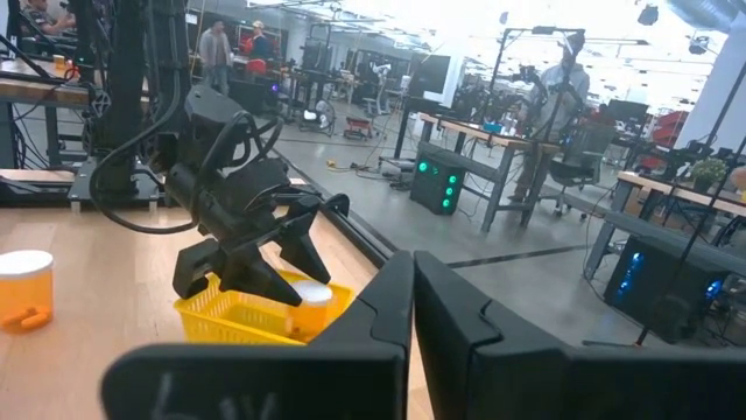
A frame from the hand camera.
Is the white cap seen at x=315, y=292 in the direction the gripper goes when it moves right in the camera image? No
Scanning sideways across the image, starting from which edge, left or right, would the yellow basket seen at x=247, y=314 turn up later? Right
